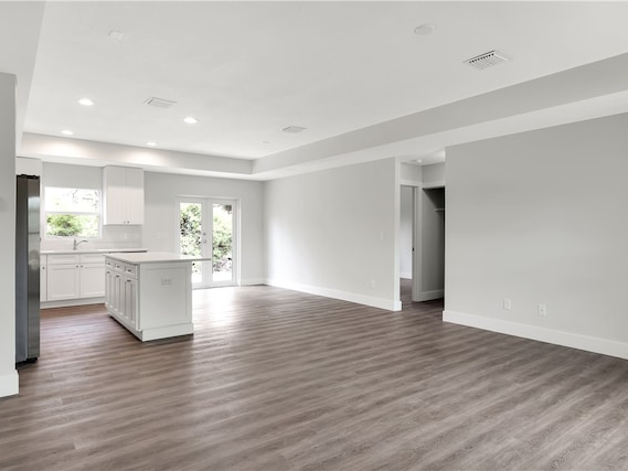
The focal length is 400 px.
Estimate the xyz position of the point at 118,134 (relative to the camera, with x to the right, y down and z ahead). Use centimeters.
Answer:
(-301, -156, 613)

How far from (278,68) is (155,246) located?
5.58 metres

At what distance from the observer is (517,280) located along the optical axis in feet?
16.0

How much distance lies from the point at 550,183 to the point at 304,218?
15.5 ft

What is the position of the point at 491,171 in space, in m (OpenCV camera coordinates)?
(2.25, -0.81, 5.09)

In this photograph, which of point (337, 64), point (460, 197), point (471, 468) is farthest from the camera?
point (460, 197)

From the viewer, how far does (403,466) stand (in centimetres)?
216

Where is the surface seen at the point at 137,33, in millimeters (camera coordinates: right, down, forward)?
(-1323, -1511, 2981)

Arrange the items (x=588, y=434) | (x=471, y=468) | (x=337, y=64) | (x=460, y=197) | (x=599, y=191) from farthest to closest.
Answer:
(x=460, y=197)
(x=599, y=191)
(x=337, y=64)
(x=588, y=434)
(x=471, y=468)

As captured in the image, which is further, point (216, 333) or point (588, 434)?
point (216, 333)

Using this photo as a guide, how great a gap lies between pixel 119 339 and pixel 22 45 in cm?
317

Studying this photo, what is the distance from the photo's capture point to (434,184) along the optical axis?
7.06 m

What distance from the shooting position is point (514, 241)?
4.89 m

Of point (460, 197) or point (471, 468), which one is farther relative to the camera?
point (460, 197)

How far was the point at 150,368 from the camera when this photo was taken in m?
3.63

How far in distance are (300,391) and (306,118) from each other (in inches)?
137

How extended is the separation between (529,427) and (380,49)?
2944mm

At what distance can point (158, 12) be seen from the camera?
2693mm

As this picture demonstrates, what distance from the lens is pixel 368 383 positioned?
10.9 feet

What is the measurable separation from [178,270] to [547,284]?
4.27 m

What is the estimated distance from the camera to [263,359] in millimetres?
3931

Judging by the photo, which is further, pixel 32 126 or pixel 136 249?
pixel 136 249

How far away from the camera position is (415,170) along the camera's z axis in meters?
7.11
